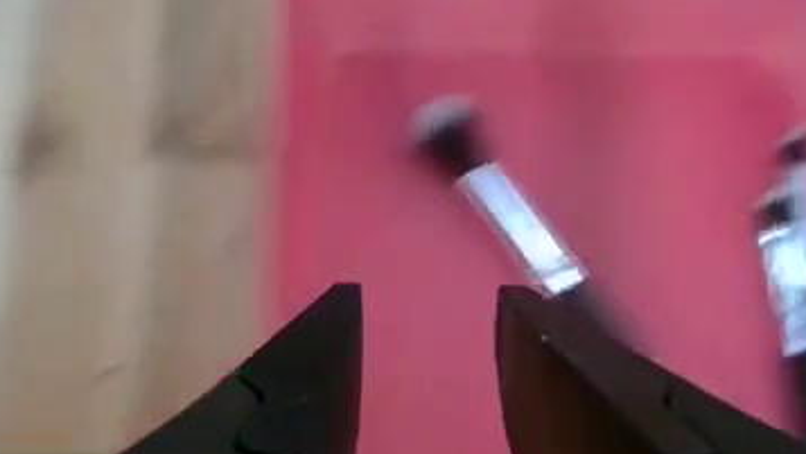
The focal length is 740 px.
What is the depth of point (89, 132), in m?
0.24
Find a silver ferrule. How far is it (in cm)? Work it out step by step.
Position in the image: (554, 267)
Edges: (472, 171), (569, 287)
Size in pixels = sqrt((569 - 472)**2 + (287 - 171)**2) = 151 px
Physical size ~ 4.7 cm
Depth = focal length * physical size / size in pixels = 740 * 4.7 / 151 = 23.0 cm
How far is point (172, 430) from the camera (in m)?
0.06
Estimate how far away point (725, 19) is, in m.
0.24
